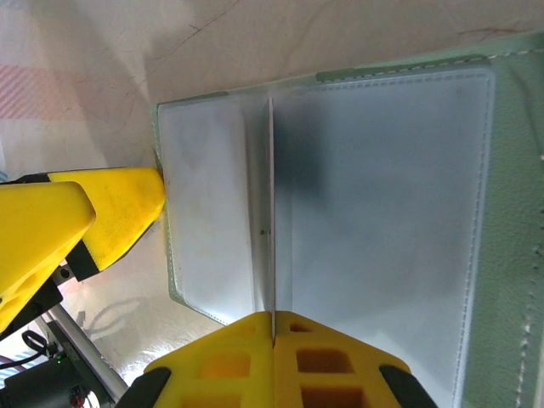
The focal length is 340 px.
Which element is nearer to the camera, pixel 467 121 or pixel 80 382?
pixel 467 121

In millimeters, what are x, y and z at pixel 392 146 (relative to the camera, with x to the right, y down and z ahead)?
(32, -15, 86)

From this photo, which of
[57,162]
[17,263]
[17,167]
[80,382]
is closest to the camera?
[17,263]

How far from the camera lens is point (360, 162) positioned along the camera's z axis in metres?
0.092

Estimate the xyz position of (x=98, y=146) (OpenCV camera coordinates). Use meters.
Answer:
(-0.122, -0.042, 0.238)

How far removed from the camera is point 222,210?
0.132 metres

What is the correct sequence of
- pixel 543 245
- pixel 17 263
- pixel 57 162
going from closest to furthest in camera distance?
pixel 543 245 → pixel 17 263 → pixel 57 162

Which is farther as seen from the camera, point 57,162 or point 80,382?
point 80,382

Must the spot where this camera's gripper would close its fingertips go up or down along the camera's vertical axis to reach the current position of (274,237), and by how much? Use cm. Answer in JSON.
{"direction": "up", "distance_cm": 2.4}

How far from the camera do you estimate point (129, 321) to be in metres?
0.252

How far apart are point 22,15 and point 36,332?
1.266ft

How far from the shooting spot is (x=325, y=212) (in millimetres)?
102

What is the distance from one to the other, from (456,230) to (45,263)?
11.6cm

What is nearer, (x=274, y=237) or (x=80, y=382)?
(x=274, y=237)

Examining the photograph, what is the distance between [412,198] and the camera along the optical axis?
84 mm

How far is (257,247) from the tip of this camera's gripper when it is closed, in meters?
0.037

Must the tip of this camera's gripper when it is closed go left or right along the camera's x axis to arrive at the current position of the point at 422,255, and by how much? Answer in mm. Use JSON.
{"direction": "right", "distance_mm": 37}

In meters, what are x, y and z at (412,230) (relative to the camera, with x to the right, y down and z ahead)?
(0.037, 0.007, 0.085)

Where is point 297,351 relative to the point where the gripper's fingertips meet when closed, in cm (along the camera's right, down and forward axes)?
(0.5, -0.4, -2.2)

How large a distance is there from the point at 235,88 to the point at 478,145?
0.292ft

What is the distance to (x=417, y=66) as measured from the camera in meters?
0.083

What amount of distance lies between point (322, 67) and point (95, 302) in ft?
0.973

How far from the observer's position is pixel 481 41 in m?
0.073

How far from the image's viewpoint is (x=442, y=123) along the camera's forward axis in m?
0.078

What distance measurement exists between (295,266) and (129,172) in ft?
0.329

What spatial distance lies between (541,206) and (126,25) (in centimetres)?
20.2

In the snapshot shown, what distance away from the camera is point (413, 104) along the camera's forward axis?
0.082 m
